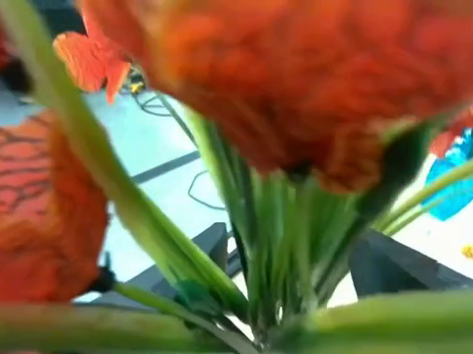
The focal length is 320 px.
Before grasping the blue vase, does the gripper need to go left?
no
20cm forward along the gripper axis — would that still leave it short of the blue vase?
yes
